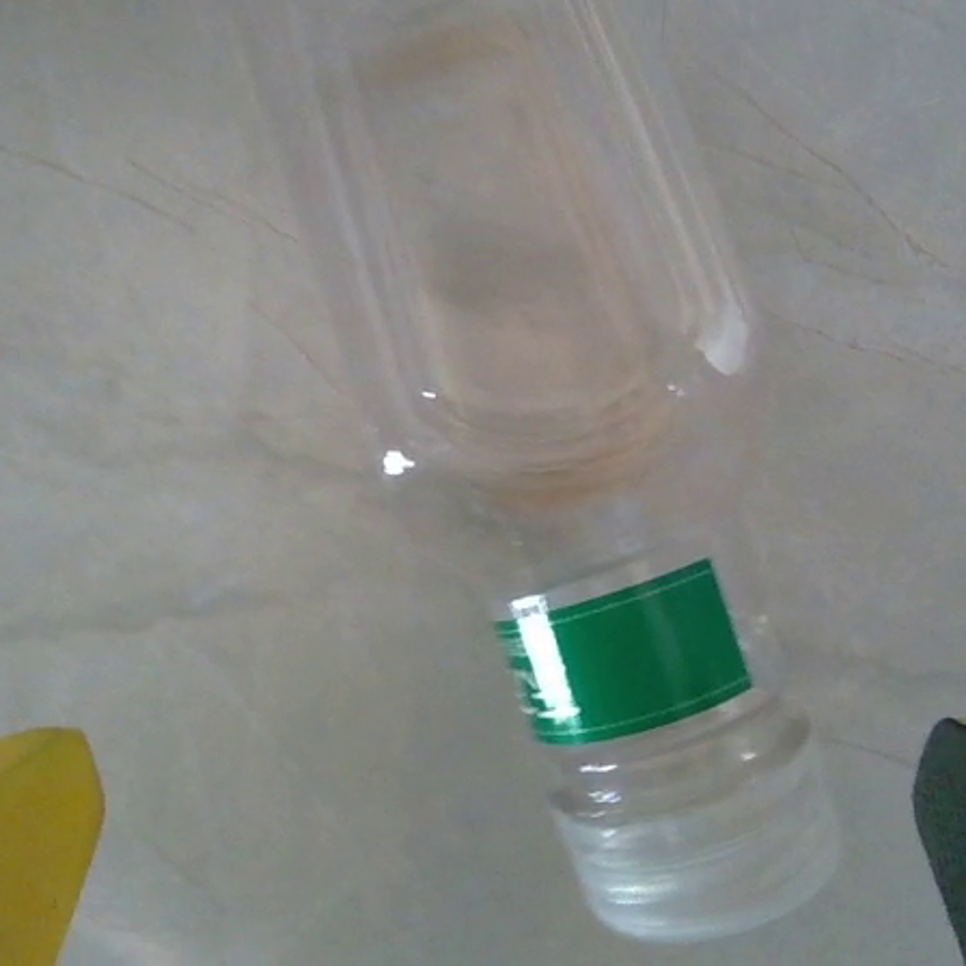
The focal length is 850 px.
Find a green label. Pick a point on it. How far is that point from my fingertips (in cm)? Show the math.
Where the fingertips would meet: pixel (507, 770), depth ≈ 9.3 cm
Green label: pixel (626, 663), depth ≈ 11.1 cm
Ahead = object depth - fingertip depth = 11.1 - 9.3 = 1.8 cm
Right of the fingertips ≈ 1.6 cm
Down from the fingertips ≈ -0.7 cm
Distance = √(ahead² + right² + down²) = √(1.8² + 1.6² + (-0.7)²) = 2.5 cm
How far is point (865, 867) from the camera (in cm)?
15.5
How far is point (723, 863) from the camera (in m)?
0.110
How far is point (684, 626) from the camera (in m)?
0.111
